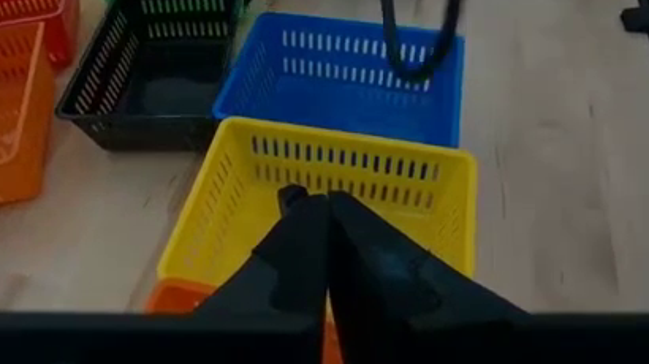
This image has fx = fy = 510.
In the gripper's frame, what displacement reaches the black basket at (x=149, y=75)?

Left by 13.4 centimeters, then down by 5.5 centimeters, then forward by 35.4 centimeters

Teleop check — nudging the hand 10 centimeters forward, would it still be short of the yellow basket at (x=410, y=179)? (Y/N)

Y

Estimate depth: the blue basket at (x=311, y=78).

42.8 centimeters

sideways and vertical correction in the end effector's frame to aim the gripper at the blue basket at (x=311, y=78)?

Right by 0.9 centimeters, then down by 4.9 centimeters

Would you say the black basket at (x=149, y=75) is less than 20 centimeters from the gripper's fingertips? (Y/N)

N

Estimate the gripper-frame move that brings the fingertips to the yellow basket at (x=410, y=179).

Right by 6.6 centimeters, then down by 8.0 centimeters, then forward by 19.0 centimeters

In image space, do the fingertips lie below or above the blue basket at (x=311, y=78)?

Below

